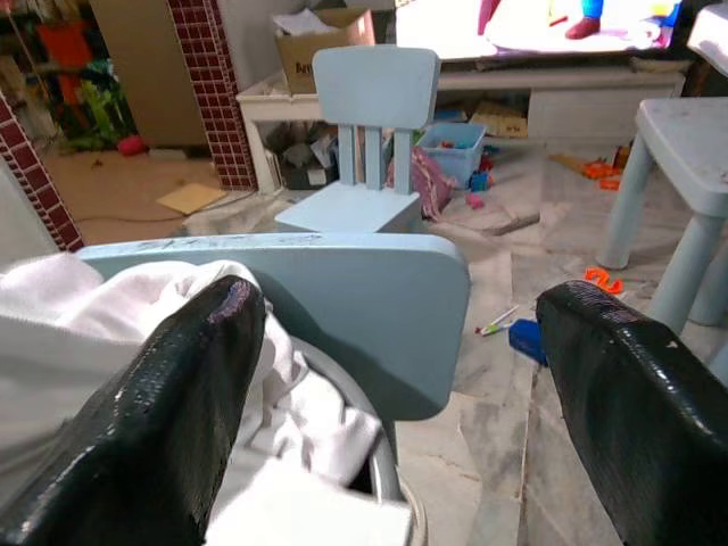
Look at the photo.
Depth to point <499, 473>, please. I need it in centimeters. 89.4 centimeters
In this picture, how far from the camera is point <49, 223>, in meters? 1.114 meters
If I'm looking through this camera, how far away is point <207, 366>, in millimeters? 70 millimeters
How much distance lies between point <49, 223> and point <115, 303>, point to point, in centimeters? 103.5 centimeters
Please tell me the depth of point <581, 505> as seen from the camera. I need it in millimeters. 839 millimeters
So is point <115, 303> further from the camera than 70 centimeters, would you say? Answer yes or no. no
